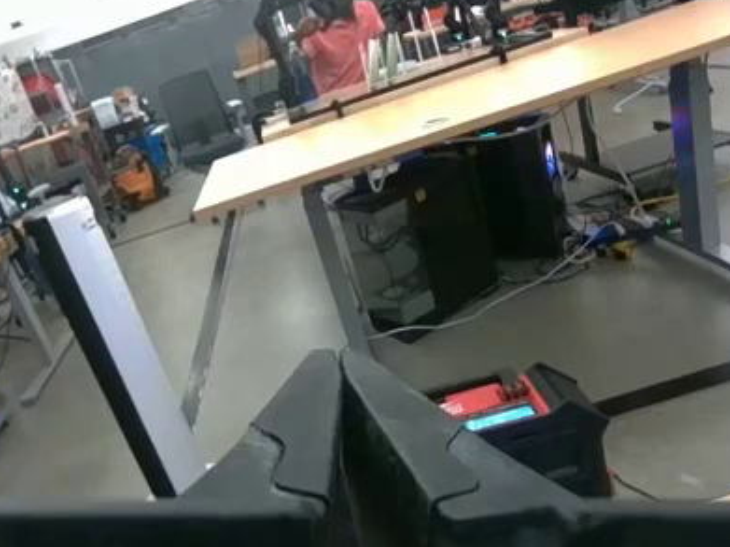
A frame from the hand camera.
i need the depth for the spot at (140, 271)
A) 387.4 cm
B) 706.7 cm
A
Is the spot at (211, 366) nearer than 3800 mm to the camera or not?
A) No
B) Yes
B
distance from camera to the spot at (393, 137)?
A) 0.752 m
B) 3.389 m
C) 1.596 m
C
